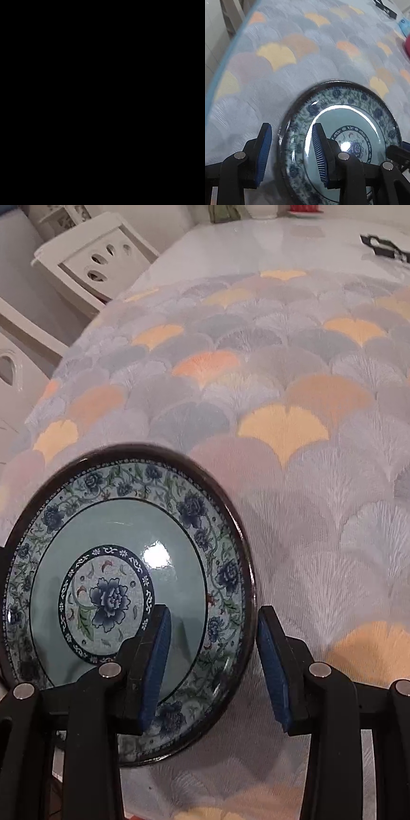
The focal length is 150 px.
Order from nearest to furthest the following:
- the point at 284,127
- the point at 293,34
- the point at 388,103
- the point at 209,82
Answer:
the point at 284,127, the point at 293,34, the point at 388,103, the point at 209,82

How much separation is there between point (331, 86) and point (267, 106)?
0.078m

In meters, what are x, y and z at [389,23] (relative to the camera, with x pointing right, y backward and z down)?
(0.338, -0.477, -0.300)

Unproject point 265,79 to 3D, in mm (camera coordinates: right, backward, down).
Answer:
(-52, -181, -28)

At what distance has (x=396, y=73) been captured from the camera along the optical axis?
0.311 m

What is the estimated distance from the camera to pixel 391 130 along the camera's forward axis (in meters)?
0.191

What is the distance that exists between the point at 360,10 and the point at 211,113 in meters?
0.471

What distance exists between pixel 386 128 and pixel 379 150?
3.3 cm

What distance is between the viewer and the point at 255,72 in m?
0.178

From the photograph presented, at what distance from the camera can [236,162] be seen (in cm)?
7.2

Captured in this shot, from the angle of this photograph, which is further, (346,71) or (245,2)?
(245,2)

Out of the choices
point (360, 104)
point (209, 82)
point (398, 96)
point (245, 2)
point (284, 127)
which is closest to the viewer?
point (284, 127)

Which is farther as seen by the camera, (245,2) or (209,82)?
(245,2)

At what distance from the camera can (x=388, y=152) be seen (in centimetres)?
17.0

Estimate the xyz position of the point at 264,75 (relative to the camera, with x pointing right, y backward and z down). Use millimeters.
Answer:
(-54, -182, -34)

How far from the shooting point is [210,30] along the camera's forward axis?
10.38 inches

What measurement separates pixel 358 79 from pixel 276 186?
202mm

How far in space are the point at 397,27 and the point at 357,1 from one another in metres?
0.216

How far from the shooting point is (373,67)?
0.280 metres

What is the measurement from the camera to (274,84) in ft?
0.604

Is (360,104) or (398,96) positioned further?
(398,96)

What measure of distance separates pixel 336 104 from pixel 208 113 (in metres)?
0.145

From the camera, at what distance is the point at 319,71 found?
21.9 centimetres
